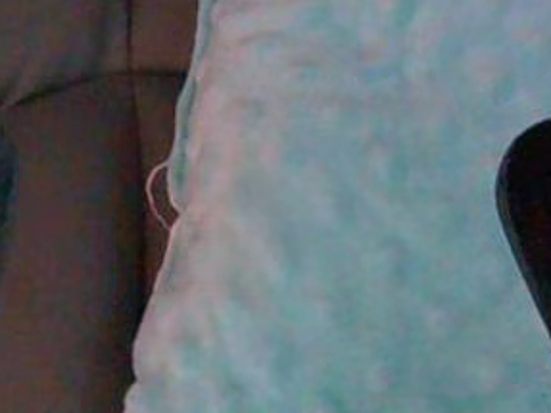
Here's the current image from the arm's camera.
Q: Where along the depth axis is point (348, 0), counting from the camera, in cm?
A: 27.1
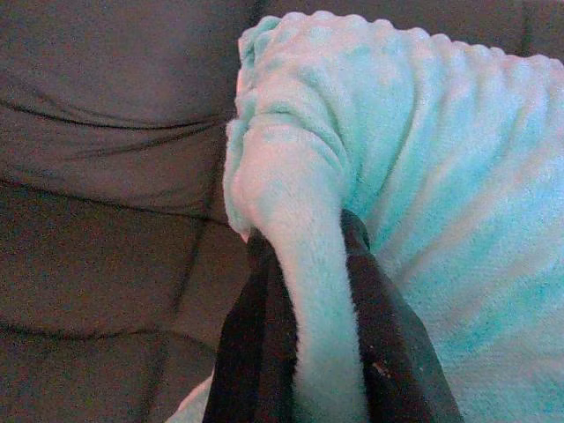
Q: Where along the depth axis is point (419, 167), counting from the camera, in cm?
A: 10.7
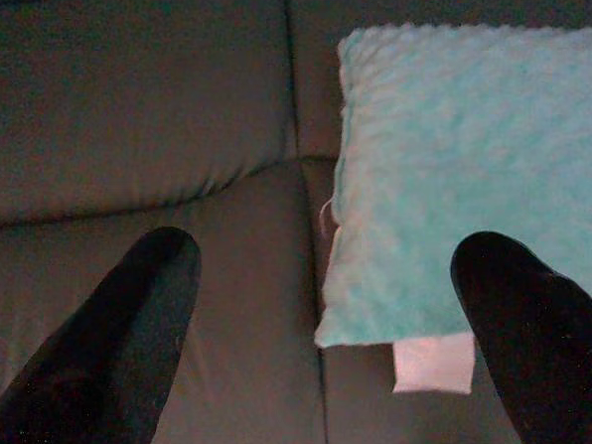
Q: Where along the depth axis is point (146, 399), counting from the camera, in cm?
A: 7.0
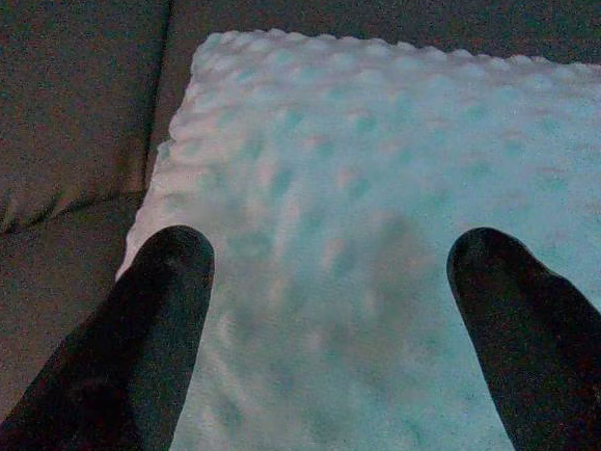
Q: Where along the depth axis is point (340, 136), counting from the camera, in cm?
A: 14.4
